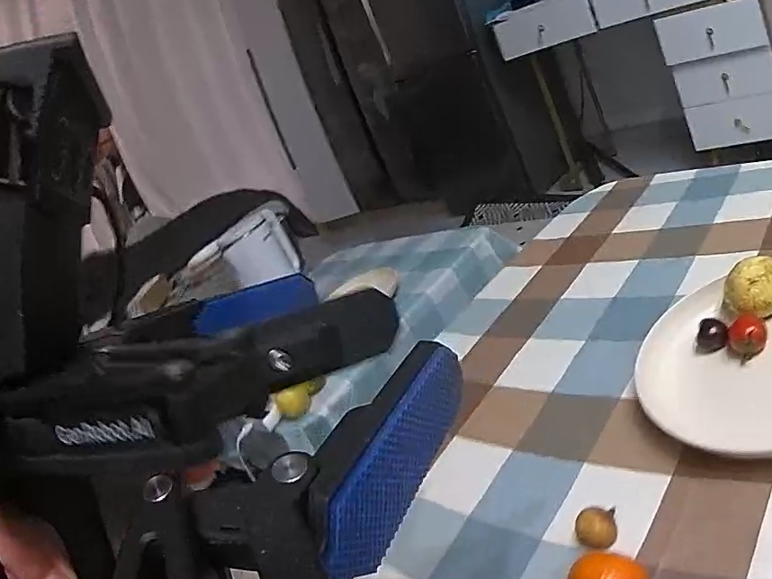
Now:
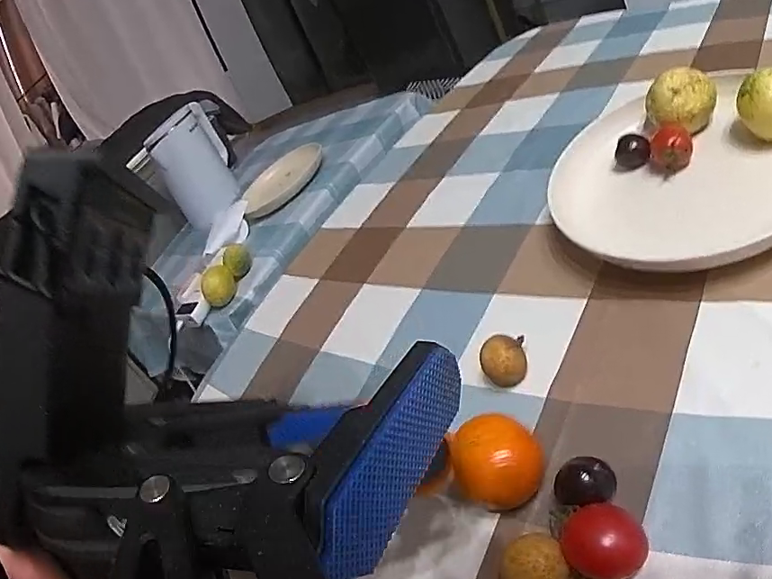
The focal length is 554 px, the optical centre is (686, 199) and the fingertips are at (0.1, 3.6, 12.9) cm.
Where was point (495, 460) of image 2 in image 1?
out of view
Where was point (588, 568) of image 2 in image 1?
out of view
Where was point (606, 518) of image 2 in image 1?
out of view
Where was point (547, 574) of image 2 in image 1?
out of view
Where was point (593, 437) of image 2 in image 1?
out of view
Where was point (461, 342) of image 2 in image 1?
[553, 505]
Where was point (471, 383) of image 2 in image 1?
[564, 543]
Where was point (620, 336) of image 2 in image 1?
[701, 512]
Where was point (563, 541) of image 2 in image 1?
out of view
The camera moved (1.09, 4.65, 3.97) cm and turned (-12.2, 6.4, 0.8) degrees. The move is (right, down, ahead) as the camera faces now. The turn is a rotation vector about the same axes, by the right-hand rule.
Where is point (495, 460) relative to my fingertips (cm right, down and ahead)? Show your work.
Same point in image 1: out of view, so can't triangulate
Depth by eye ≈ 19.0 cm
Right of the camera ≈ -7.5 cm
Down from the camera ≈ 10.2 cm
Offset = (right, down, depth) − fingertips = (-7.5, 10.2, 19.0) − (0.1, 3.6, 12.9) = (-7.6, 6.6, 6.1) cm
If I closed now, would that point be between the fingertips? no
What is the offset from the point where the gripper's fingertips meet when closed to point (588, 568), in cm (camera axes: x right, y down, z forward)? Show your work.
Same point in image 1: out of view, so can't triangulate
Depth by eye ≈ 16.2 cm
Right of the camera ≈ -3.4 cm
Down from the camera ≈ 13.1 cm
Offset = (right, down, depth) − fingertips = (-3.4, 13.1, 16.2) − (0.1, 3.6, 12.9) = (-3.5, 9.5, 3.3) cm
If I closed now, would that point be between the fingertips? no
